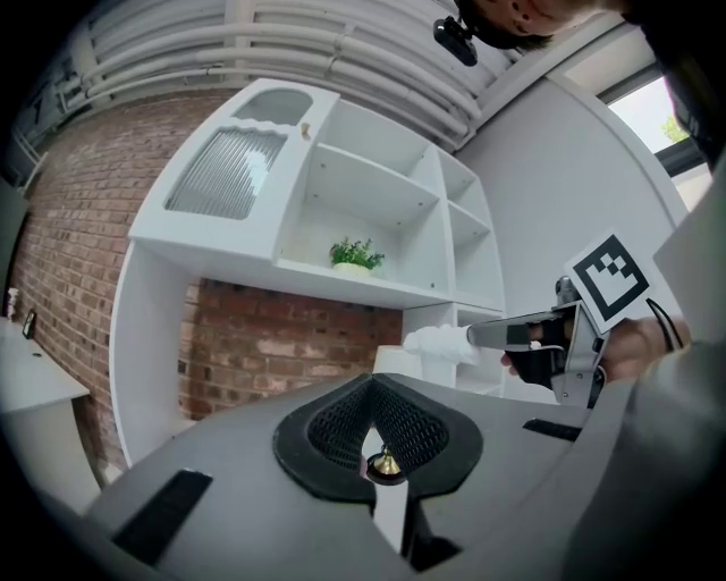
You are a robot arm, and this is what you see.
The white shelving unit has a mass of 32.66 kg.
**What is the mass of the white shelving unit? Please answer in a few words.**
32.66 kg

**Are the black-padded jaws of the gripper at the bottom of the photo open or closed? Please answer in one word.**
Open

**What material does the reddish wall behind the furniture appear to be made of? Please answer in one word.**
Brick

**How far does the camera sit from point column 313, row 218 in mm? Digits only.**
544

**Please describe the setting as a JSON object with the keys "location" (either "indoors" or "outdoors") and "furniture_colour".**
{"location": "indoors", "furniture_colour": "white"}

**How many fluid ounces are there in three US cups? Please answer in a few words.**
24 fluid ounces

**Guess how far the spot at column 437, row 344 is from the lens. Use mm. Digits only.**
216

